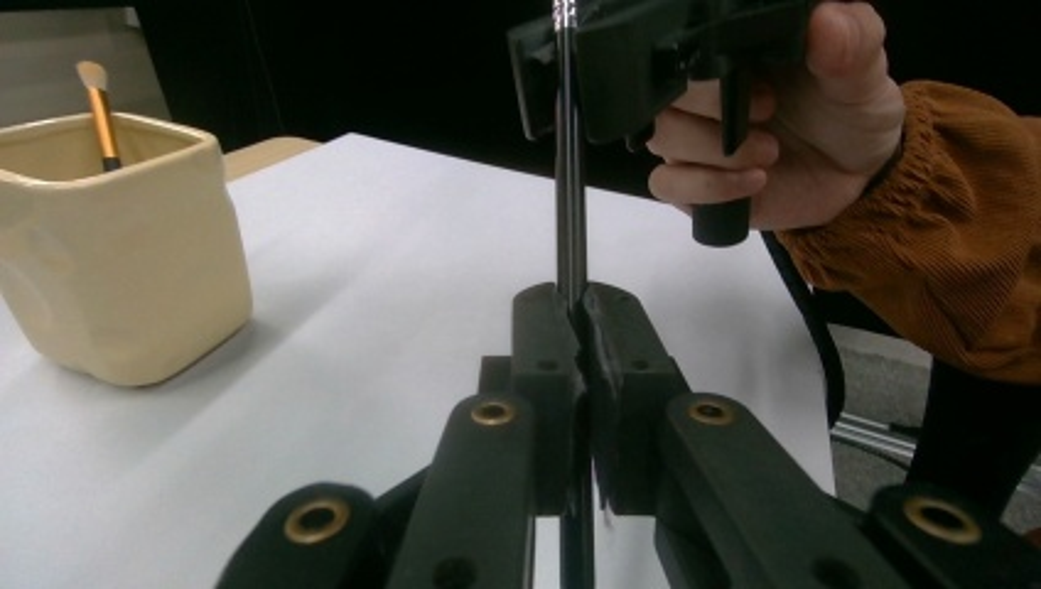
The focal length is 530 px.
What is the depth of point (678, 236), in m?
0.468
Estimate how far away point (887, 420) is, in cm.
120.1
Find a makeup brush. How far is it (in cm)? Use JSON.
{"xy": [92, 72], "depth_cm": 26.1}
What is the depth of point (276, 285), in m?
0.347
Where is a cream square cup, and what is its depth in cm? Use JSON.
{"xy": [128, 295], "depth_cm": 23.2}
